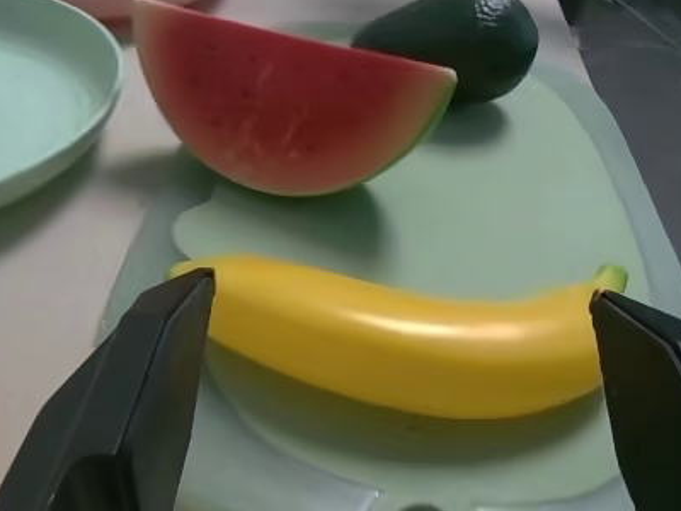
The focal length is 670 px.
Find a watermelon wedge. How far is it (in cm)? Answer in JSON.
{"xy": [285, 113], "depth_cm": 25.3}
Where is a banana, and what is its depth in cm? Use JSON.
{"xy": [371, 343], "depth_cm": 18.9}
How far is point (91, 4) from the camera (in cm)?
36.5
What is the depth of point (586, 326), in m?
0.21
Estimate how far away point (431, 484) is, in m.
0.19
